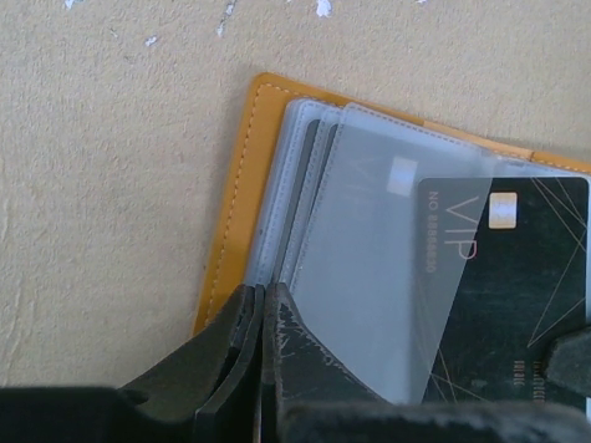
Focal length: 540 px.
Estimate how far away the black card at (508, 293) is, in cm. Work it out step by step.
Actual size: about 5.2 cm
Endpoints: (422, 293), (584, 293)
Apparent size = 584 - 422 = 162 px
Distance = focal length * actual size / apparent size = 540 * 5.2 / 162 = 17.3 cm
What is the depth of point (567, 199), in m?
0.166
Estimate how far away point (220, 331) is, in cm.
10.3
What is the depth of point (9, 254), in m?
0.138
